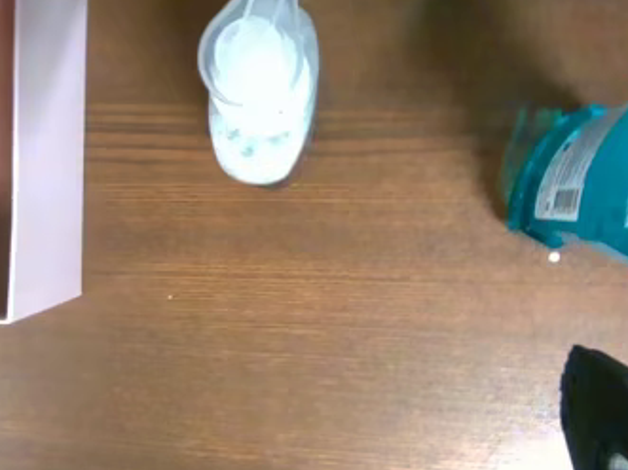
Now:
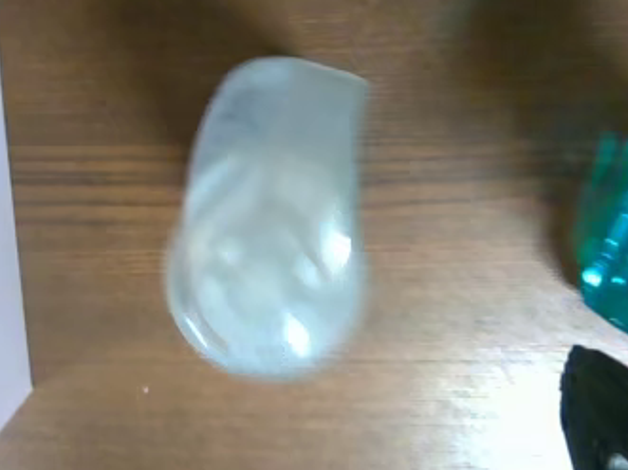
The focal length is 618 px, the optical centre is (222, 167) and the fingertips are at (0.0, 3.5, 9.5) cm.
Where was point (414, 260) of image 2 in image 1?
[380, 196]
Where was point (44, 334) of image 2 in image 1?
[95, 248]
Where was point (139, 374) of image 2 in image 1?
[166, 284]
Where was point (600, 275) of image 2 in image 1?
[517, 202]
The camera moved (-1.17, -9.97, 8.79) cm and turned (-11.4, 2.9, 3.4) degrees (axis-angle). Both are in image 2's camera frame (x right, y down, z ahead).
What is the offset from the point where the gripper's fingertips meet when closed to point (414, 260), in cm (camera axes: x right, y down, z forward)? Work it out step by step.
Same point in image 1: (380, 196)
Lens distortion: small
With the camera's turn undone = (380, 196) rotated by (11.4, -2.9, -3.4) degrees = (346, 64)
Shift in y = 64 − 260 = -196 px
Pixels from centre = 64 − 167 = -103 px
Depth = (focal length × move down − pixels from centre × move ahead) ÷ shift = (618 × (-9.97) − (-103) × 8.79) ÷ (-196) = (-6161.46 − (-905.37)) ÷ (-196) = -5256.09 ÷ (-196) = 26.8 cm
Right of the camera = (x − centre x) × depth ÷ focal length = (414 − 222) × 26.8 ÷ 618 = 8.3 cm
Down from the camera = (y − centre y) × depth ÷ focal length = (260 − 167) × 26.8 ÷ 618 = 4.0 cm
Offset = (right, down, depth) − fingertips = (8.3, 4.0, 26.8) − (0.0, 3.5, 9.5) = (8.3, 0.5, 17.3) cm
Between the fingers? no
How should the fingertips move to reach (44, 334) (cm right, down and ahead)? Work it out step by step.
Same point in image 1: (95, 248)
Lens distortion: small
With the camera's turn undone = (95, 248) rotated by (11.4, -2.9, -3.4) degrees = (64, 133)
Shift in y = 133 − 334 = -201 px
Pixels from centre = 133 − 167 = -34 px
Depth = (focal length × move down − pixels from centre × move ahead) ÷ shift = (618 × (-9.97) − (-34) × 8.79) ÷ (-201) = (-6161.46 − (-298.86)) ÷ (-201) = -5862.6 ÷ (-201) = 29.2 cm
Right of the camera = (x − centre x) × depth ÷ focal length = (44 − 222) × 29.2 ÷ 618 = -8.4 cm
Down from the camera = (y − centre y) × depth ÷ focal length = (334 − 167) × 29.2 ÷ 618 = 7.9 cm
Offset = (right, down, depth) − fingertips = (-8.4, 7.9, 29.2) − (0.0, 3.5, 9.5) = (-8.4, 4.4, 19.7) cm
Between the fingers? no
